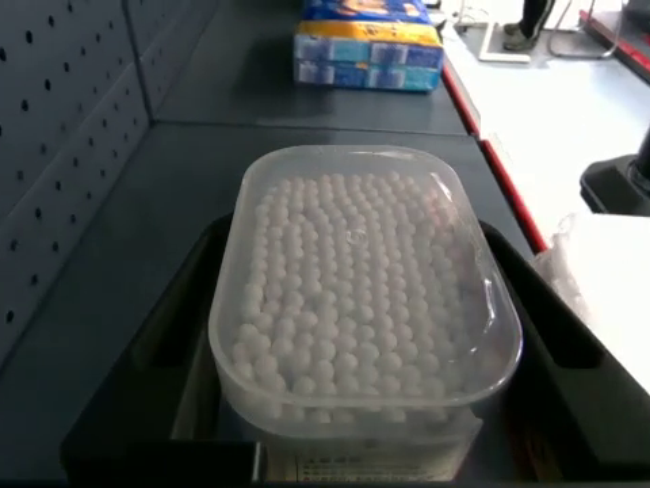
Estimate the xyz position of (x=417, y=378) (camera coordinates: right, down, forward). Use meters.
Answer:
(0.019, 0.027, 0.090)

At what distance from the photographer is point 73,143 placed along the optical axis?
0.258 metres

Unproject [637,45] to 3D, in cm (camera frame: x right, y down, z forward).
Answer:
(183.9, -117.0, 267.0)

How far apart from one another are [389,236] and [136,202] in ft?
0.756

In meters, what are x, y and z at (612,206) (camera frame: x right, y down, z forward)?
(0.306, -0.040, 0.479)

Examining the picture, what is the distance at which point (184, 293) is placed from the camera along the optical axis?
10.3 cm

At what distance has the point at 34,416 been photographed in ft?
0.609

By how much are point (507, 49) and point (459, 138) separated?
2546 mm

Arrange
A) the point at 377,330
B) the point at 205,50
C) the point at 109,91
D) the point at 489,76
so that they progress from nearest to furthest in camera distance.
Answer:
the point at 377,330, the point at 109,91, the point at 205,50, the point at 489,76

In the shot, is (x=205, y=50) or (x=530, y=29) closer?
(x=205, y=50)

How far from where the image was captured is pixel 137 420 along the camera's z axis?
0.246ft

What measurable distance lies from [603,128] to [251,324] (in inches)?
96.65

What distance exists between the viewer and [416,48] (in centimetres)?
43.3

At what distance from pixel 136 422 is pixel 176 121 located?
348 millimetres

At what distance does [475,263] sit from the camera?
0.111 meters

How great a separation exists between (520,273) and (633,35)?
342.5 centimetres

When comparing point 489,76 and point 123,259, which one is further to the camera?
point 489,76

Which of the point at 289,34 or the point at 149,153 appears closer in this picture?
the point at 149,153

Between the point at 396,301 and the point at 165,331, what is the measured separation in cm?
5.1

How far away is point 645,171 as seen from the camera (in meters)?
0.464

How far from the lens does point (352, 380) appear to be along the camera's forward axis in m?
0.090

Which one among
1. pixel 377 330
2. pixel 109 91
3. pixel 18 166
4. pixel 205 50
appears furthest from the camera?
pixel 205 50

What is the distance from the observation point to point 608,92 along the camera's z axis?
2.395 meters
